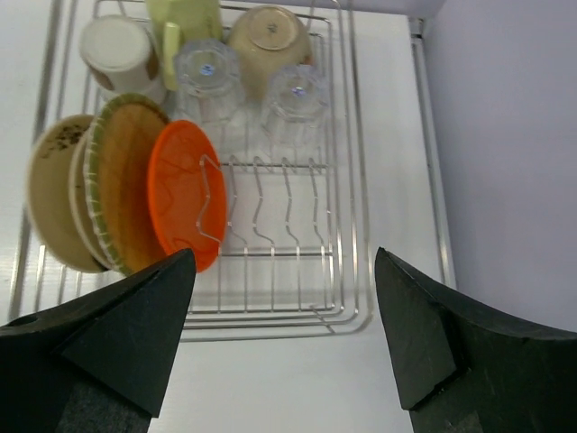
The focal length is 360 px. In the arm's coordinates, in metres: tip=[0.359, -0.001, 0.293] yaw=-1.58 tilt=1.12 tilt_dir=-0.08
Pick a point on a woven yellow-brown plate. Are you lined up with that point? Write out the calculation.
Woven yellow-brown plate: pixel (122, 180)
Spot straight below the gripper: (262, 286)
Error right in the image ≈ -0.122 m
Error up in the image ≈ 0.079 m
Image right, in the arm's axes = (cos(yaw), sin(yaw)) = (cos(-1.58), sin(-1.58)) = (-0.009, -1.000)
Image up, in the arm's axes = (-sin(yaw), cos(yaw)) = (1.000, -0.009)
Move = error right · image right + error up · image up = -0.122 · (-0.009, -1.000) + 0.079 · (1.000, -0.009) = (0.080, 0.121) m
Target = tip + move = (0.359, -0.001) + (0.080, 0.121) = (0.439, 0.120) m
Length of the move = √(0.080² + 0.121²) = 0.145 m
Lined up (within 0.02 m)? 0.145 ≥ 0.02, so no
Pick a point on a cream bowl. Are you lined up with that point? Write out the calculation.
Cream bowl: pixel (269, 34)
Spot straight below the gripper: (262, 286)
Error right in the image ≈ -0.002 m
Error up in the image ≈ 0.271 m
Image right, in the arm's axes = (cos(yaw), sin(yaw)) = (cos(-1.58), sin(-1.58)) = (-0.009, -1.000)
Image up, in the arm's axes = (-sin(yaw), cos(yaw)) = (1.000, -0.009)
Move = error right · image right + error up · image up = -0.002 · (-0.009, -1.000) + 0.271 · (1.000, -0.009) = (0.271, 0.000) m
Target = tip + move = (0.359, -0.001) + (0.271, 0.000) = (0.630, -0.001) m
Length of the move = √(0.271² + 0.000²) = 0.271 m
Lined up (within 0.02 m)? 0.271 ≥ 0.02, so no
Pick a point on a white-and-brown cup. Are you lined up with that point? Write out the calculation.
White-and-brown cup: pixel (118, 50)
Spot straight below the gripper: (262, 286)
Error right in the image ≈ -0.149 m
Error up in the image ≈ 0.220 m
Image right, in the arm's axes = (cos(yaw), sin(yaw)) = (cos(-1.58), sin(-1.58)) = (-0.009, -1.000)
Image up, in the arm's axes = (-sin(yaw), cos(yaw)) = (1.000, -0.009)
Move = error right · image right + error up · image up = -0.149 · (-0.009, -1.000) + 0.220 · (1.000, -0.009) = (0.221, 0.147) m
Target = tip + move = (0.359, -0.001) + (0.221, 0.147) = (0.580, 0.146) m
Length of the move = √(0.221² + 0.147²) = 0.265 m
Lined up (within 0.02 m)? 0.265 ≥ 0.02, so no
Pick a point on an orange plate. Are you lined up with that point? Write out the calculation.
Orange plate: pixel (185, 193)
Spot straight below the gripper: (262, 286)
Error right in the image ≈ -0.081 m
Error up in the image ≈ 0.085 m
Image right, in the arm's axes = (cos(yaw), sin(yaw)) = (cos(-1.58), sin(-1.58)) = (-0.009, -1.000)
Image up, in the arm's axes = (-sin(yaw), cos(yaw)) = (1.000, -0.009)
Move = error right · image right + error up · image up = -0.081 · (-0.009, -1.000) + 0.085 · (1.000, -0.009) = (0.086, 0.080) m
Target = tip + move = (0.359, -0.001) + (0.086, 0.080) = (0.445, 0.079) m
Length of the move = √(0.086² + 0.080²) = 0.117 m
Lined up (within 0.02 m)? 0.117 ≥ 0.02, so no
